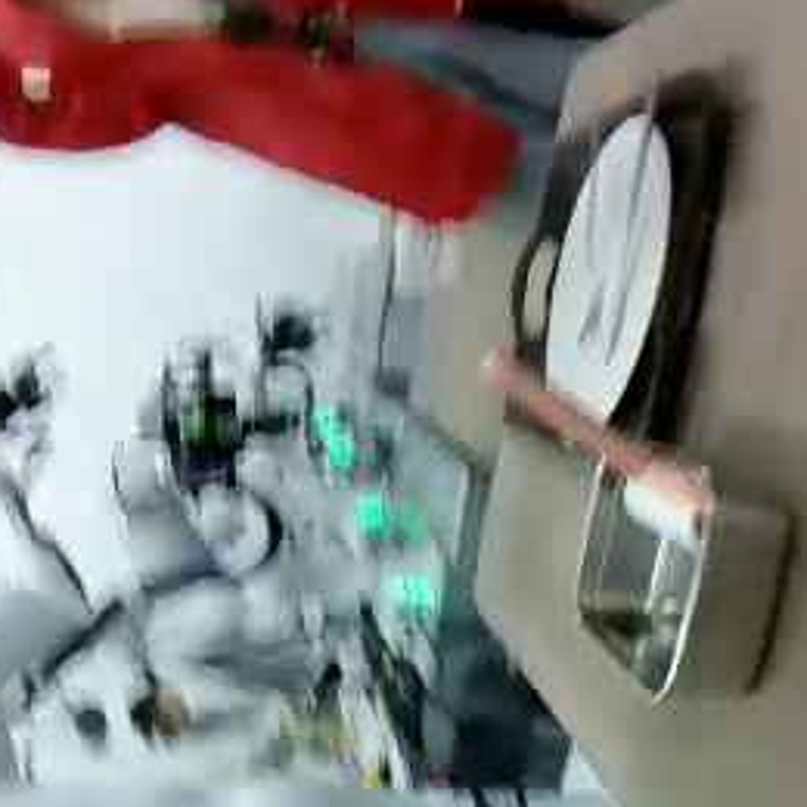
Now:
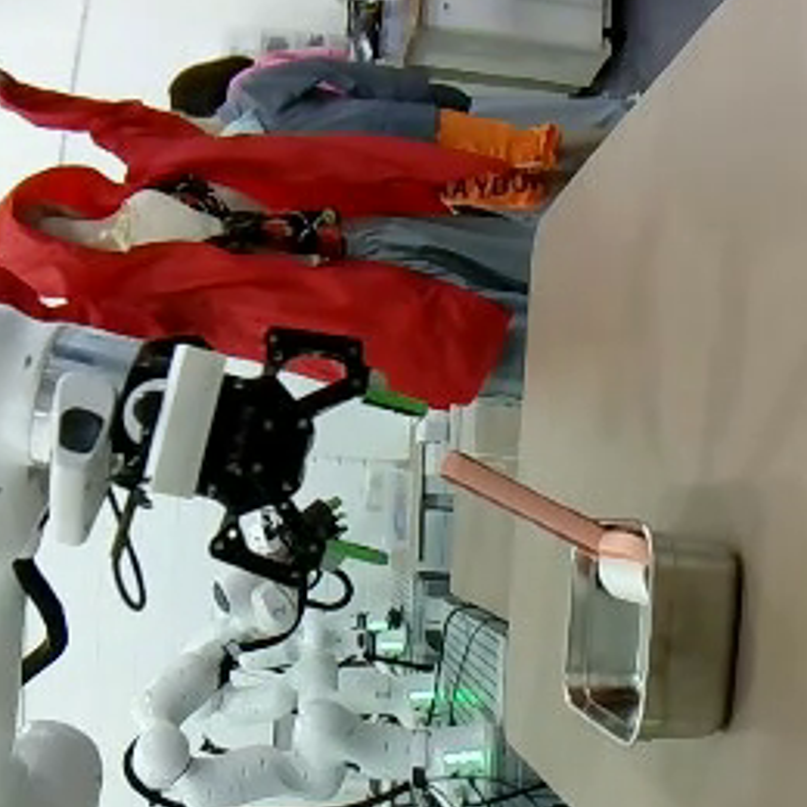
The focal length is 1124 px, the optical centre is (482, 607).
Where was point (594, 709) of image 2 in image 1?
[606, 635]
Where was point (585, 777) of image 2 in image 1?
[571, 680]
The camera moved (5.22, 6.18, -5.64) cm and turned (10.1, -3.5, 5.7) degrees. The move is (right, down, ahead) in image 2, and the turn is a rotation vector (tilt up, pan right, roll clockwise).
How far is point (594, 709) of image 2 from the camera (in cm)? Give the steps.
Match in image 1: (606, 635)
Lens distortion: small
With the camera's turn undone = (606, 635) rotated by (-10.1, 3.5, -5.7) degrees = (692, 821)
Parallax in y = 821 - 709 = 112 px
Pixels from centre = 821 - 607 = 214 px
Depth = (focal length * move down - pixels from centre * move ahead) / parallax = (1124 * 6.18 - 214 * (-5.64)) / 112 = (6946.32 - (-1206.96)) / 112 = 8153.28 / 112 = 72.8 cm
